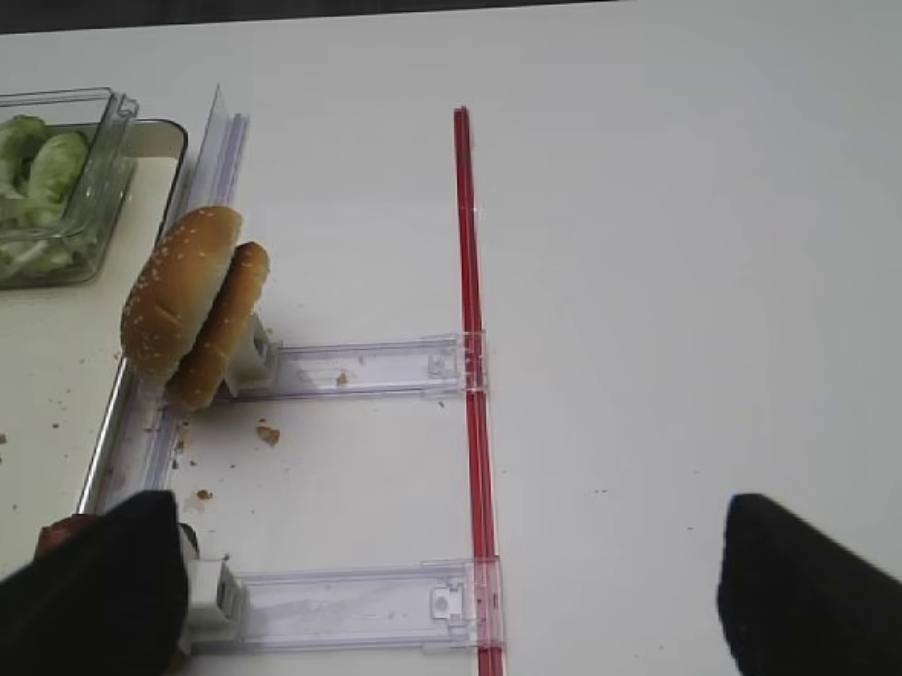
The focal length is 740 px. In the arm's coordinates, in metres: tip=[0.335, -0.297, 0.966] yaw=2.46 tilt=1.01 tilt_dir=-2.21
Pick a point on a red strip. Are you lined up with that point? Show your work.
Red strip: at (474, 396)
Where the gripper would land if it went straight down: below the image
Error right in the image: about -0.001 m
Error up in the image: about 0.159 m
Image right, in the arm's axes = (cos(yaw), sin(yaw)) = (cos(2.46), sin(2.46)) = (-0.777, 0.630)
Image up, in the arm's axes = (-sin(yaw), cos(yaw)) = (-0.630, -0.777)
Move = error right * image right + error up * image up = -0.001 * (-0.777, 0.630) + 0.159 * (-0.630, -0.777) = (-0.099, -0.124) m
Goal = tip + move = (0.335, -0.297) + (-0.099, -0.124) = (0.236, -0.421) m
Distance to move = sqrt((-0.099)^2 + (-0.124)^2) = 0.159 m
Lined up (within 0.02 m)? 0.159 >= 0.02, so no
